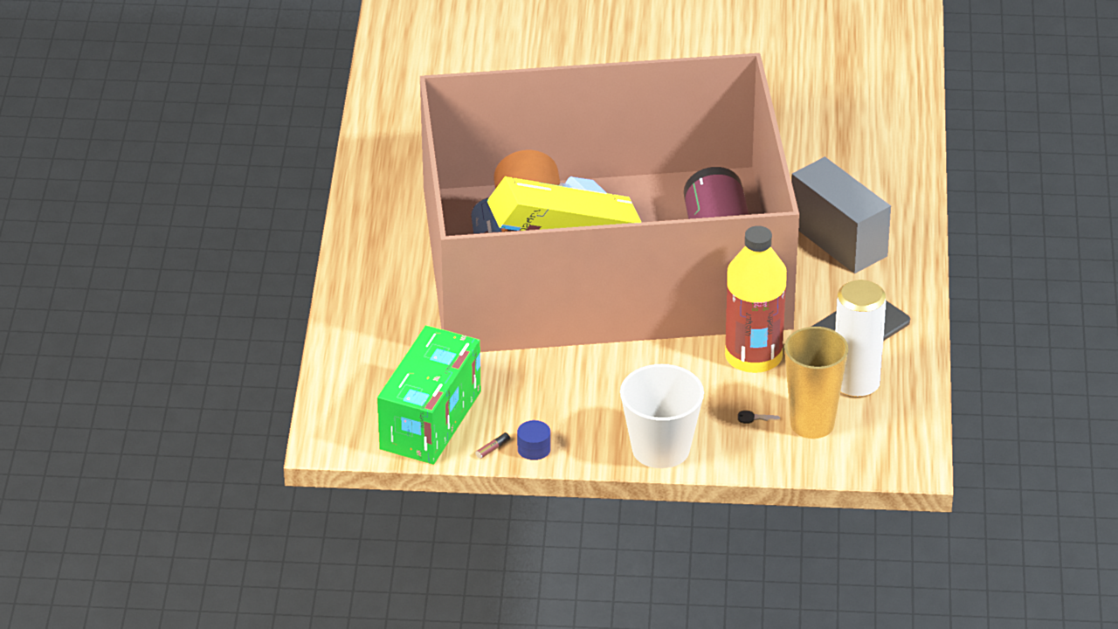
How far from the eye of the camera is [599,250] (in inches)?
172.03

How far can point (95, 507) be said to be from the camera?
556.5cm

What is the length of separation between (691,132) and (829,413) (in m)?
0.488

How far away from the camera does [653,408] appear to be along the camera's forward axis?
4331 mm

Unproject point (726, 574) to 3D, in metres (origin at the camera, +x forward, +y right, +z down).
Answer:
(5.458, 0.233, 0.362)

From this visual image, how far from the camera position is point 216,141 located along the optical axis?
6.196 metres

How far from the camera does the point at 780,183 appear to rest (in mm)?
4460

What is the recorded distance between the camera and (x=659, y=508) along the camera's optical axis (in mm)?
5559

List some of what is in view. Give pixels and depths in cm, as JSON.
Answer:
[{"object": "cup", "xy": [814, 379], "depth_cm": 426.9}, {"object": "box", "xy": [429, 394], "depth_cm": 427.8}]

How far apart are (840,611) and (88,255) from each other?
1.346 metres

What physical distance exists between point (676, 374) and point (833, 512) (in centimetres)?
129.1

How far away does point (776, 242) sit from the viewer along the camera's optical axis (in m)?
4.390

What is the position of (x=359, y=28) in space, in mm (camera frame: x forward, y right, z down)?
(4915, -250, -358)

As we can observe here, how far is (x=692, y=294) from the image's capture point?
4427 millimetres

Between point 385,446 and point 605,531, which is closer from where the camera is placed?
point 385,446

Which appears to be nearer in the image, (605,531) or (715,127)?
(715,127)

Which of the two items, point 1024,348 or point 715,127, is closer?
point 715,127

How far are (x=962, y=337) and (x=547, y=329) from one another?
1524mm
